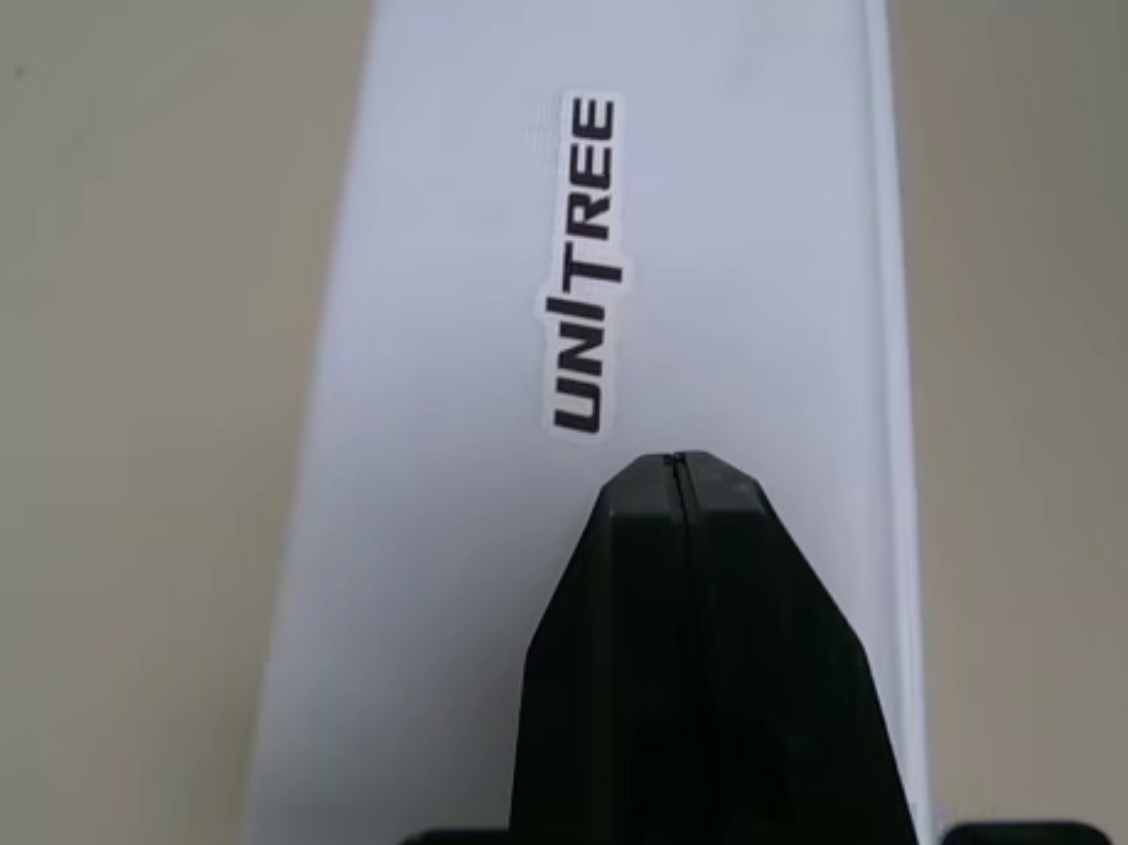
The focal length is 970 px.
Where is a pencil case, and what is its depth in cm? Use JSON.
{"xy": [627, 155], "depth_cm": 16.4}
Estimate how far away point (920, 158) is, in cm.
16.9
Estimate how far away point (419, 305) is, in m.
0.15
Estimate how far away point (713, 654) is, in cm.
7.6
